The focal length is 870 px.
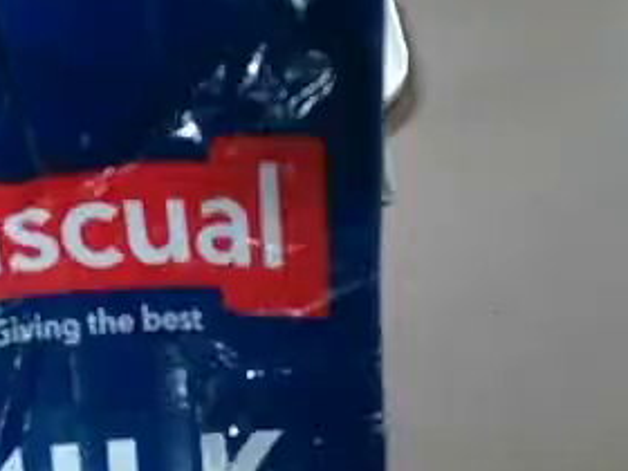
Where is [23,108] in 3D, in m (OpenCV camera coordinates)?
(-0.027, -0.012, 0.081)

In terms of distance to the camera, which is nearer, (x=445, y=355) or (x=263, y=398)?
(x=263, y=398)

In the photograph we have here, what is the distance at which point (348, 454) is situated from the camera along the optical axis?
0.09 metres

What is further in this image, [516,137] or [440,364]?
[516,137]

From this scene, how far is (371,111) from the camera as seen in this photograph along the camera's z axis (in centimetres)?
8.6

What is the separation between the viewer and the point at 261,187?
86 millimetres

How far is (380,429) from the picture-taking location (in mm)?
92

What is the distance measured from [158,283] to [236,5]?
0.03 meters

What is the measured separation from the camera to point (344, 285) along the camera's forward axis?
89mm

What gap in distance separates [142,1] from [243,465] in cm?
4.7

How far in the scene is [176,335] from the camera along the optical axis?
8.8 cm

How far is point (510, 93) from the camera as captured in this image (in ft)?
1.59

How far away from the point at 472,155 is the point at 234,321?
1.290 ft

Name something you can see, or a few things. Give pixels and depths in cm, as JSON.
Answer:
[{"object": "milk carton", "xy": [90, 328], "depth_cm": 8.6}]

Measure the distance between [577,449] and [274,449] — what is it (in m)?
0.32

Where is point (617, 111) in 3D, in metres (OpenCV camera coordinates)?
(0.149, -0.060, 0.466)

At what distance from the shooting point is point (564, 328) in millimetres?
408

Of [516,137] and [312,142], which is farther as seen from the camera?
[516,137]
